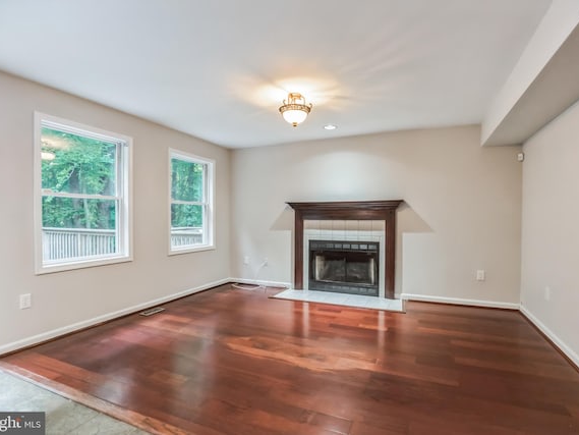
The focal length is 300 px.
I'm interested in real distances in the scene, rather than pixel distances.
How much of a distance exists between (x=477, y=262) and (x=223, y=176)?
13.3 feet

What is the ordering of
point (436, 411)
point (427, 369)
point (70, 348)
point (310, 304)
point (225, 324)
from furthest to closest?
point (310, 304)
point (225, 324)
point (70, 348)
point (427, 369)
point (436, 411)

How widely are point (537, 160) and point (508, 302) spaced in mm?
1782

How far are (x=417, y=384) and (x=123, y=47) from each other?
319 centimetres

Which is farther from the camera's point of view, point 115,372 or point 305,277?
point 305,277

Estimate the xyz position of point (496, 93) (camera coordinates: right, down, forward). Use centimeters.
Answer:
(201, -120, 284)

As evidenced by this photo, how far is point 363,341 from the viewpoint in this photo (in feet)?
9.21

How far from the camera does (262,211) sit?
5.15 metres

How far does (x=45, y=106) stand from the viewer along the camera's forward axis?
2.88 meters

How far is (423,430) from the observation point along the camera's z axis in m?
1.63

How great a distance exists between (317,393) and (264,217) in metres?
3.41

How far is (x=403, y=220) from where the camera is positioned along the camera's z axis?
420 centimetres

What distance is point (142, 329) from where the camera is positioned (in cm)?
318

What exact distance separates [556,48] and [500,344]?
2.42 meters

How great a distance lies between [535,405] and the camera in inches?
71.7

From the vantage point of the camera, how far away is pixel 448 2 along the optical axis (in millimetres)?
1669

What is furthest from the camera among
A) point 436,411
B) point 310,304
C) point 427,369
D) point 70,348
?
point 310,304

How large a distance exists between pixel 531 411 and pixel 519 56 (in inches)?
95.5

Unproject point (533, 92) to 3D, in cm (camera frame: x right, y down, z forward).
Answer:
(182, -93, 217)

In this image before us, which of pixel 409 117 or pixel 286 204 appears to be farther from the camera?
pixel 286 204

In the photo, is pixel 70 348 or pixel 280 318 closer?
pixel 70 348

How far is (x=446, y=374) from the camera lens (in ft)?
7.23

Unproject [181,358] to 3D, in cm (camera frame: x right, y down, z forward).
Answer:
(-89, 116, 252)
